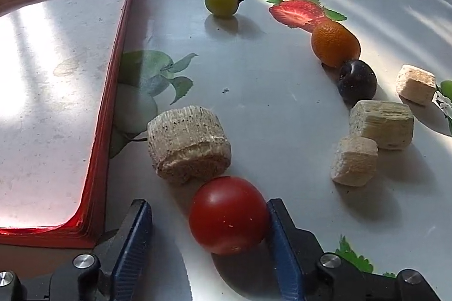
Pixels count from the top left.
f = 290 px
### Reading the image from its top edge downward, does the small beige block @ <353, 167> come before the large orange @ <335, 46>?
no

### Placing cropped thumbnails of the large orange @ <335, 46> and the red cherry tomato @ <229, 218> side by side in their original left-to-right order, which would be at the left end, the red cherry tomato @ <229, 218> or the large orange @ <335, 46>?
the red cherry tomato

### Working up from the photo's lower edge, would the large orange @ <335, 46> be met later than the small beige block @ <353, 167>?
yes

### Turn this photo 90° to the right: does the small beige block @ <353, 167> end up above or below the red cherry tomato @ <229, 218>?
below

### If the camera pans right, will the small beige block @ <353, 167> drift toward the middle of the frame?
yes

